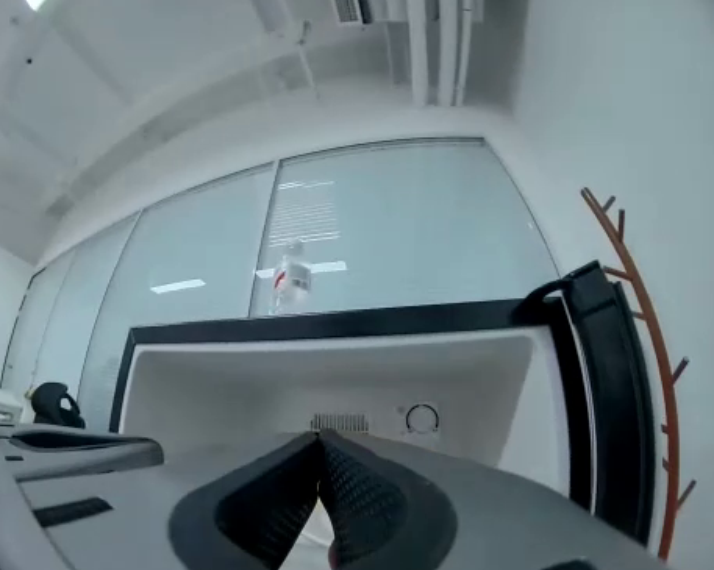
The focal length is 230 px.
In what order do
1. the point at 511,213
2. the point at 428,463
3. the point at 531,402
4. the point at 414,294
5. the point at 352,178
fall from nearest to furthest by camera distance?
the point at 428,463, the point at 531,402, the point at 414,294, the point at 511,213, the point at 352,178

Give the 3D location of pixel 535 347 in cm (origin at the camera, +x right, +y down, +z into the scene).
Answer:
(12.2, 3.9, 14.1)

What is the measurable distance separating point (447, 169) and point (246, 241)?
0.92 meters

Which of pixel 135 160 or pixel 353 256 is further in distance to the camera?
pixel 135 160

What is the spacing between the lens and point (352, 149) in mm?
1128

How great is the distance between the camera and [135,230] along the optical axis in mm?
1195

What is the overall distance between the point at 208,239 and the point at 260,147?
70.3 centimetres

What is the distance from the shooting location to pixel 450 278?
29.03 inches

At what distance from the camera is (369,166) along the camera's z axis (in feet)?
3.44

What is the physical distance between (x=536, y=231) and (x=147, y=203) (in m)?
2.23

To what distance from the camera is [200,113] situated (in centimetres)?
176.1

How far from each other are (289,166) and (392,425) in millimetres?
1246

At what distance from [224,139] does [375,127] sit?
3.676ft

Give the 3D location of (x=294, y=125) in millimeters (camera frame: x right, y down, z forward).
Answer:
(-365, -1021, 1340)

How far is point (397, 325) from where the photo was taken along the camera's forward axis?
158 millimetres

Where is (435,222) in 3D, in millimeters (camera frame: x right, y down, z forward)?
(283, -228, 847)

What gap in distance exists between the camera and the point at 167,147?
5.748 ft

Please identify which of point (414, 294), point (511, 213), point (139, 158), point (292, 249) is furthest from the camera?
point (139, 158)

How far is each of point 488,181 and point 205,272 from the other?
4.111 ft

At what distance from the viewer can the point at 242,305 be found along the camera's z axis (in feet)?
2.57

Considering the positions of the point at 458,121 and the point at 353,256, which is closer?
the point at 353,256

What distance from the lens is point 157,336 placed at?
7.06 inches
